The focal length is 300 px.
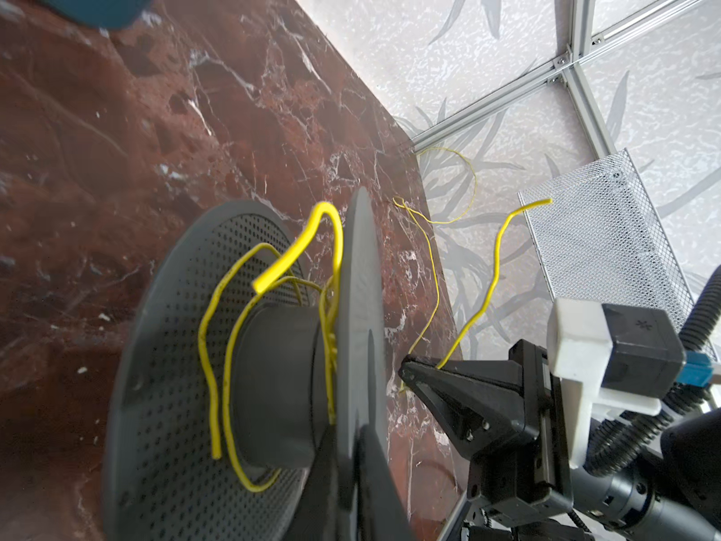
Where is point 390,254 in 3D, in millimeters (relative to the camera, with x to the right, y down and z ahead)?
(49, -24, 497)

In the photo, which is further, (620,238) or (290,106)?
(620,238)

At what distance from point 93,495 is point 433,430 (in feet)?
1.372

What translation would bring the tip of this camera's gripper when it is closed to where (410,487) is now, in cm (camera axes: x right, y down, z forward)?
(6.3, 19.2, 27.2)

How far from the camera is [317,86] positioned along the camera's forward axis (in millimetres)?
431

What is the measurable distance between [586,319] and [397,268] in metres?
0.358

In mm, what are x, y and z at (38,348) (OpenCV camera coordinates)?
(-147, 33, 133)

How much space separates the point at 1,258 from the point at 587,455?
1.034 feet

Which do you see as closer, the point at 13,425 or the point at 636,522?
the point at 13,425

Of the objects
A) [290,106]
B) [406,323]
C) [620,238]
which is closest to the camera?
[290,106]

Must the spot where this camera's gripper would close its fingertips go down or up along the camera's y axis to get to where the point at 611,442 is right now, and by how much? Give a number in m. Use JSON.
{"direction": "down", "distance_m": 0.039}

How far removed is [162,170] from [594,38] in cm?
87.1

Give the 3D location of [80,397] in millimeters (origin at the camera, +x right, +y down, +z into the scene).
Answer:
(-134, 57, 141)

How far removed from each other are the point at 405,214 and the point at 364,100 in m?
0.217

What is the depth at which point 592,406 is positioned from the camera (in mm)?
160

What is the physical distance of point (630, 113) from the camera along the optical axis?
0.643 metres

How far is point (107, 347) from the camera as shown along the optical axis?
6.08 inches

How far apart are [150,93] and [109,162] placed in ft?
0.219

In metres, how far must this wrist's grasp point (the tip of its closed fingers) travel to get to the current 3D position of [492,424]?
0.141

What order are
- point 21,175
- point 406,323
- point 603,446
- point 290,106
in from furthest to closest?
1. point 406,323
2. point 290,106
3. point 603,446
4. point 21,175

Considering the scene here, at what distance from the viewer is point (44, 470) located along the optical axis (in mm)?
126

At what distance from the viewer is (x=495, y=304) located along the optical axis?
0.736m

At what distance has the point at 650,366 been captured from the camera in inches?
5.47

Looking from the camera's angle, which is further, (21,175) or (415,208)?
(415,208)

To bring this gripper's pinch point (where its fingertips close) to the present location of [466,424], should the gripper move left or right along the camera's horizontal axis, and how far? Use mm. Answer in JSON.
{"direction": "right", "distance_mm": 81}

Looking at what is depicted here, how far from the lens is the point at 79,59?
178mm

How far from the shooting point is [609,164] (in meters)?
0.575
